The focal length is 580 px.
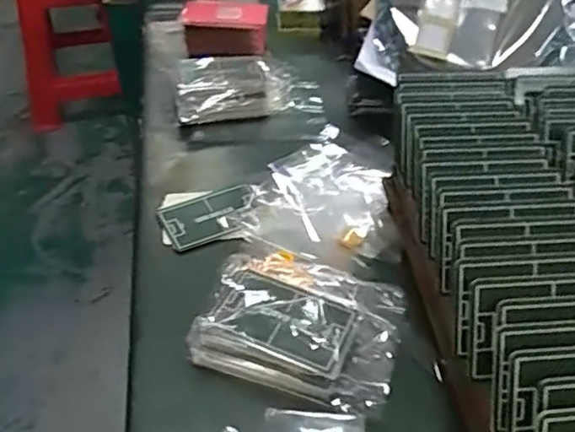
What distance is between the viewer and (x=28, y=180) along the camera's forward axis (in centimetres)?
175.6

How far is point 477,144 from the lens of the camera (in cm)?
36.9

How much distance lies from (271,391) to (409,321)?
10.5cm

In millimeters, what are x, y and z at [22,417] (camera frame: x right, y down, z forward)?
(-529, 401, 1155)

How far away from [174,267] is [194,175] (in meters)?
0.113

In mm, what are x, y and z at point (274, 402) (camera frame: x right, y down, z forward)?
(-8, 112, 349)

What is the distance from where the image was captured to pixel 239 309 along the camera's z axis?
0.366 metres

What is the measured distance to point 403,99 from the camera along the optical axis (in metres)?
0.410

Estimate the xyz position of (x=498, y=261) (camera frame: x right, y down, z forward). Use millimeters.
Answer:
(108, 23, 295)

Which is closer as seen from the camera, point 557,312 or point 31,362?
point 557,312

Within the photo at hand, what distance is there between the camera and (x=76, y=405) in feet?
3.858

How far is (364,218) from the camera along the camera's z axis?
46.5 cm

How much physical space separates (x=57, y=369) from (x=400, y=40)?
3.228 feet

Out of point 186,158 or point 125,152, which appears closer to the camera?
point 186,158

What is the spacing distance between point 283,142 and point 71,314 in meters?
0.984

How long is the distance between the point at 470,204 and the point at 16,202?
5.269 ft

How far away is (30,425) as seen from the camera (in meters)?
1.151

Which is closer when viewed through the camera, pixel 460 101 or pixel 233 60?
pixel 460 101

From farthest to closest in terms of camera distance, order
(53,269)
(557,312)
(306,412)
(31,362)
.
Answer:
(53,269)
(31,362)
(306,412)
(557,312)

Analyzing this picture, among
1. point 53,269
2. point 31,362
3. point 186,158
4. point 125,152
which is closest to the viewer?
point 186,158

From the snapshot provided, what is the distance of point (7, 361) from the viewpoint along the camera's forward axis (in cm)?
121.8

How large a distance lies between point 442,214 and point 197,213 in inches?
8.84

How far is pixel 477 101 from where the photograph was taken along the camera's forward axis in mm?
408
